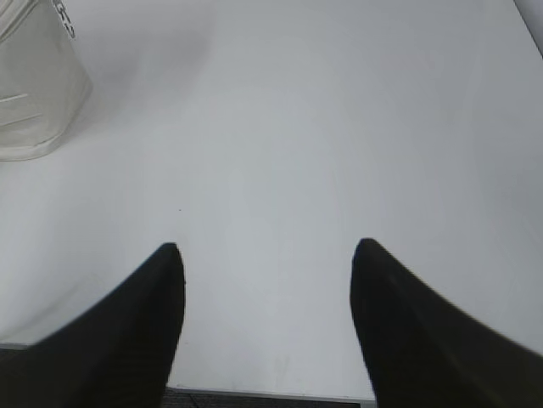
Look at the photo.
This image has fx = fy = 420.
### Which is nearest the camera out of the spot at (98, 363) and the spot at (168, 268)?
The spot at (98, 363)

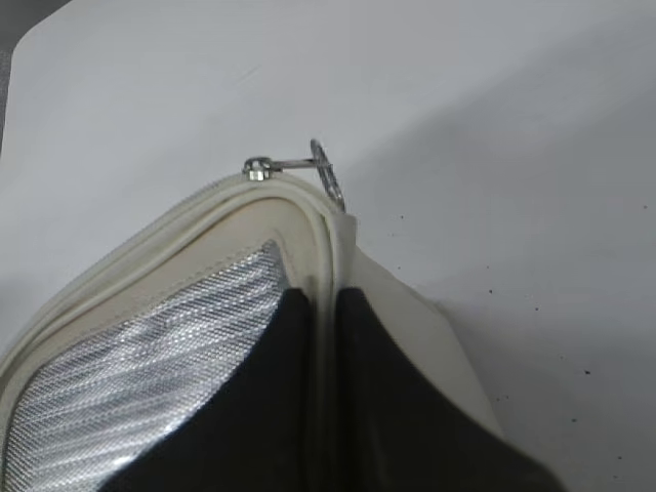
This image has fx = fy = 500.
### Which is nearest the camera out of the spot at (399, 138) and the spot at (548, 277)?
The spot at (548, 277)

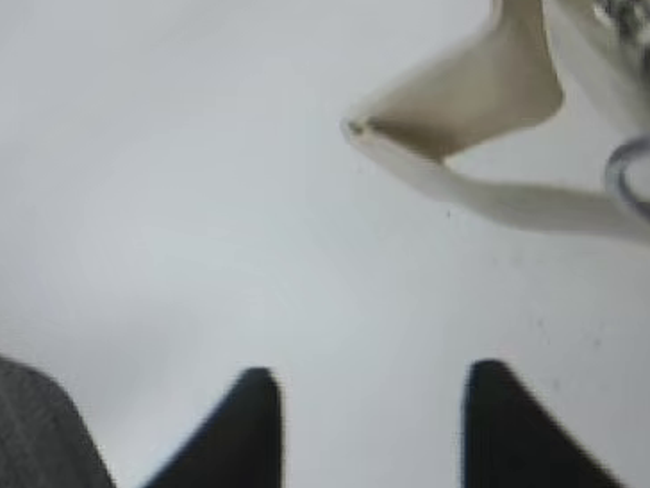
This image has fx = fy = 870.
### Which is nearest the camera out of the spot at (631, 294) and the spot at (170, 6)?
The spot at (631, 294)

